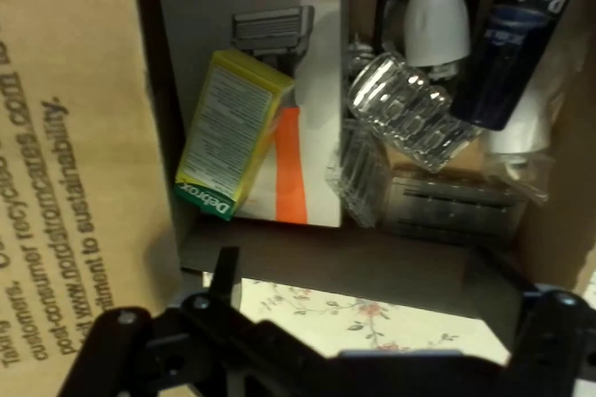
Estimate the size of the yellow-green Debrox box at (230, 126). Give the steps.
Physical size ≈ 10.4 cm
Endpoints: (199, 206), (257, 60)
Size in pixels = √((257 - 199)² + (206 - 60)²) = 157 px
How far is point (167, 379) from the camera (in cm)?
11.2
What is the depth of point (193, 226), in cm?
31.0
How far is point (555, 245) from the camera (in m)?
0.246
